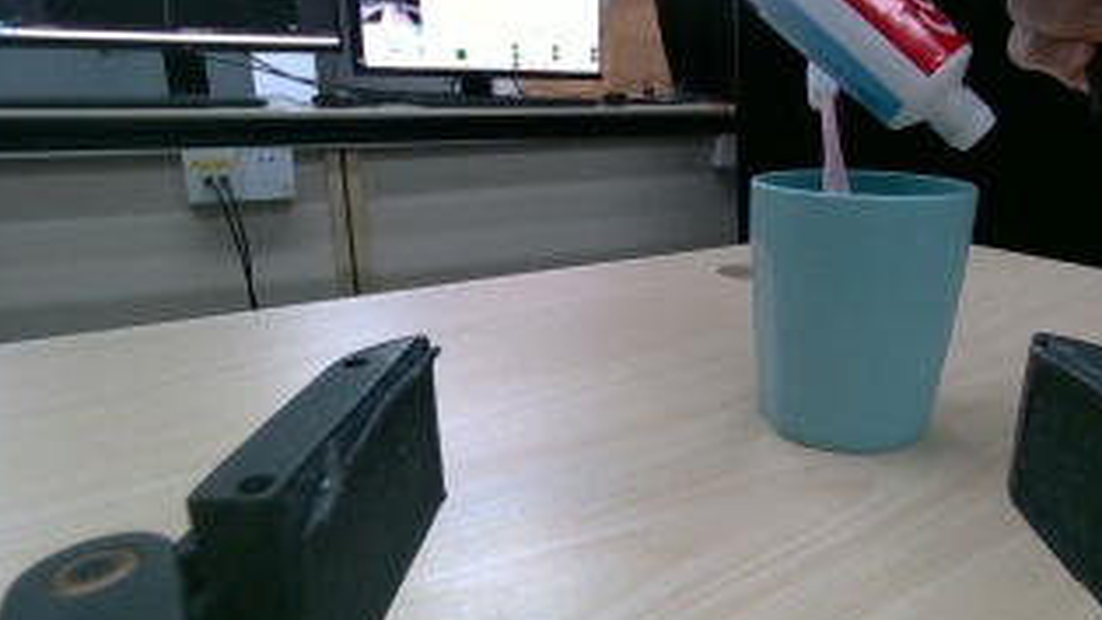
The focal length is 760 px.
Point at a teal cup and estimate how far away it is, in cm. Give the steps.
Position in the image: (865, 250)
Endpoints: (757, 308), (952, 316)
Apparent size = √((952 - 757)² + (316 - 308)²) = 195 px
Actual size ≈ 7.4 cm
Depth = focal length · actual size / apparent size = 760 · 7.4 / 195 = 28.8 cm
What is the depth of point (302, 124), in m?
1.112
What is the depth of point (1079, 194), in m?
1.280
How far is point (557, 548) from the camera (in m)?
0.236
